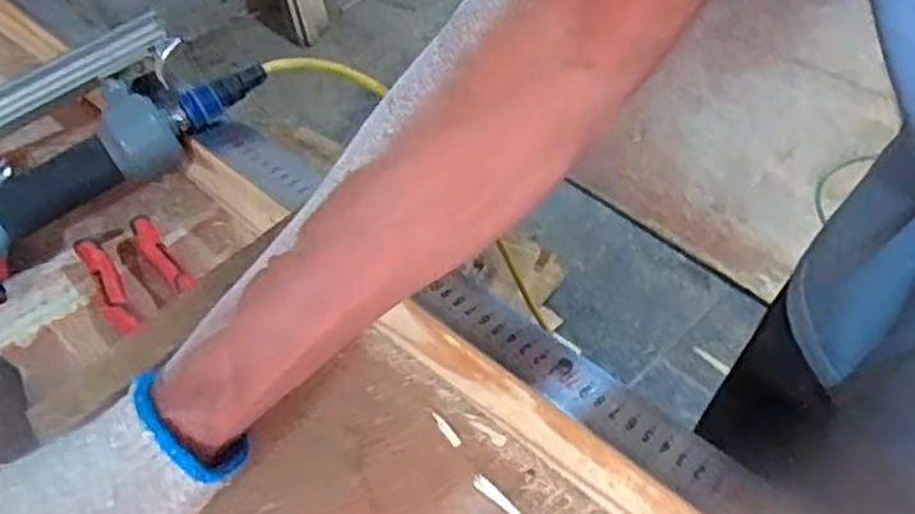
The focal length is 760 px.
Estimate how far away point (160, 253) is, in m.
0.516
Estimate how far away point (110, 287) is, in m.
0.492
